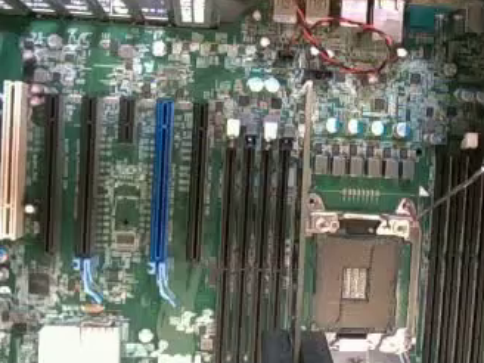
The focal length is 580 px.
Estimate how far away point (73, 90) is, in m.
0.325
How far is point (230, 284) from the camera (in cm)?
33.6
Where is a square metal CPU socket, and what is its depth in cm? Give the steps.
Location: (357, 269)
Edges: (354, 331), (359, 238)
Span in pixels = sqrt((359 - 354)**2 + (331 - 238)**2) = 93 px
True span ~ 5.5 cm
Distance = focal length * true span / span in pixels = 580 * 5.5 / 93 = 34.3 cm
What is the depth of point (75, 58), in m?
0.325
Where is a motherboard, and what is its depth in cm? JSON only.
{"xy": [174, 195], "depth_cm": 33.2}
